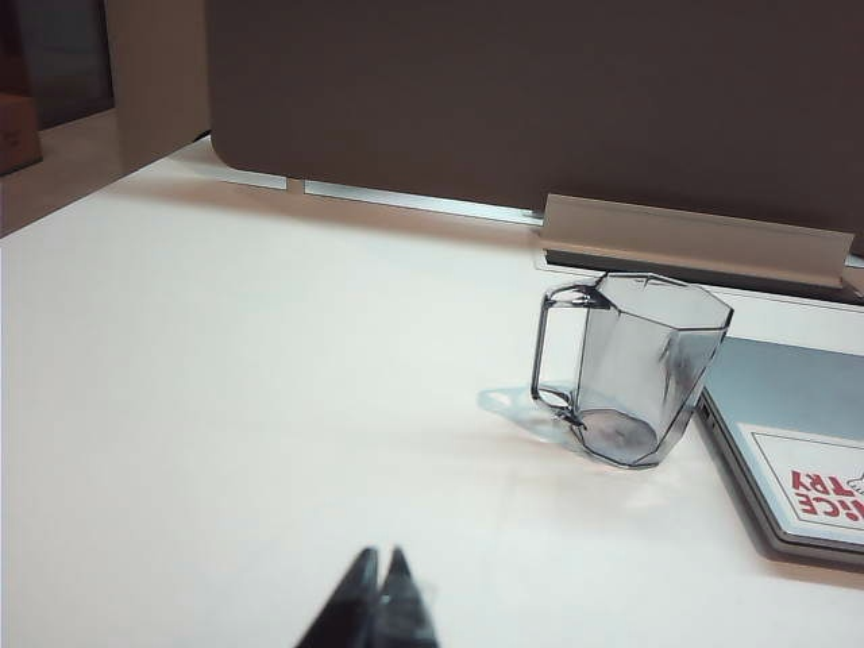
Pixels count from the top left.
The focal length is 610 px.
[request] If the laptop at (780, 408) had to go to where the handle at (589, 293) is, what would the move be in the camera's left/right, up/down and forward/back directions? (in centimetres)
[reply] left: 15 centimeters; up: 8 centimeters; back: 6 centimeters
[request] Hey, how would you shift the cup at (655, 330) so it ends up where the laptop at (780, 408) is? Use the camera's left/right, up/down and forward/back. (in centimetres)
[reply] right: 12 centimeters; down: 5 centimeters; forward: 9 centimeters
